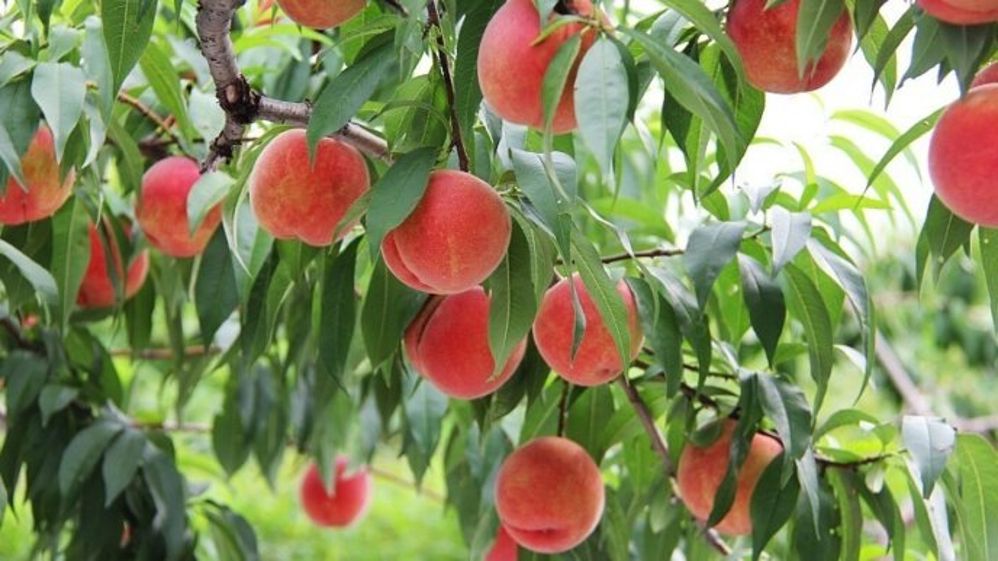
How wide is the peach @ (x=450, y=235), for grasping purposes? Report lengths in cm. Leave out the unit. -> 7.2
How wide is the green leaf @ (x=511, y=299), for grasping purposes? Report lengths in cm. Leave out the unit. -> 2.8
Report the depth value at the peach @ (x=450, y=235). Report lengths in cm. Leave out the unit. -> 111.3
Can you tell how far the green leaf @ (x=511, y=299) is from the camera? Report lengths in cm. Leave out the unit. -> 118.7
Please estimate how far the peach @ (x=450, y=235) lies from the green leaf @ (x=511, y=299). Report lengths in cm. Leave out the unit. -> 8.9
